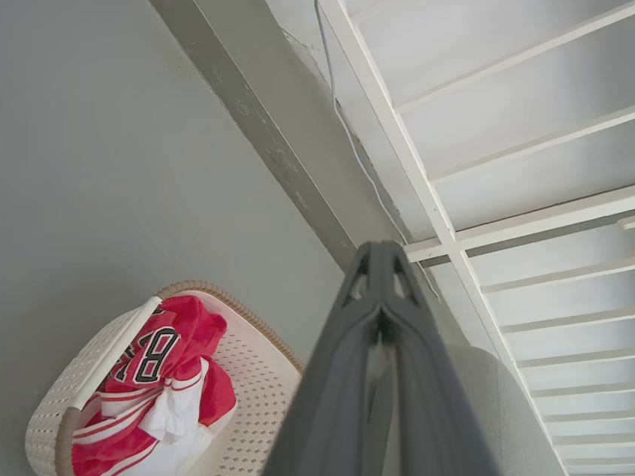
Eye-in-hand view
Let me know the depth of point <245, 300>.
0.656 m

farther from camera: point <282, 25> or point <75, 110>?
point <282, 25>

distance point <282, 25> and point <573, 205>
0.805 m

